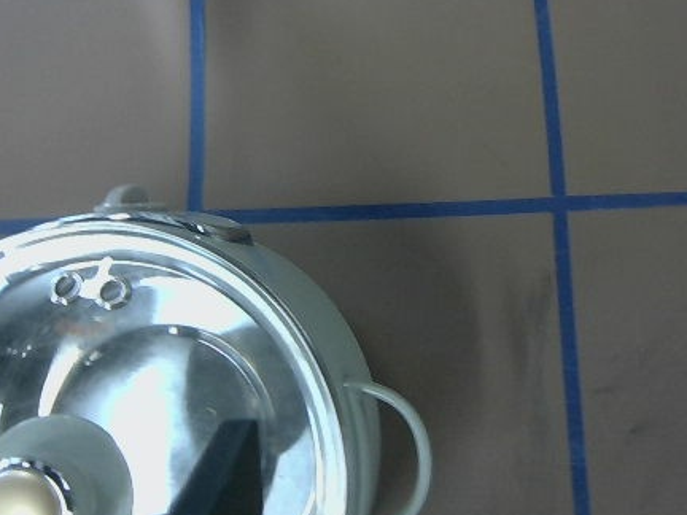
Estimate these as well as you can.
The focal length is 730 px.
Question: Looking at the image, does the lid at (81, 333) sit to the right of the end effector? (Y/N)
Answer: N

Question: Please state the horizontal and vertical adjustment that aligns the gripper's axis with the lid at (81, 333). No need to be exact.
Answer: Shift 0.21 m left and 0.07 m down.

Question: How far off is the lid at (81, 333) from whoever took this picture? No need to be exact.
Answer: Roughly 0.42 m from the viewpoint.

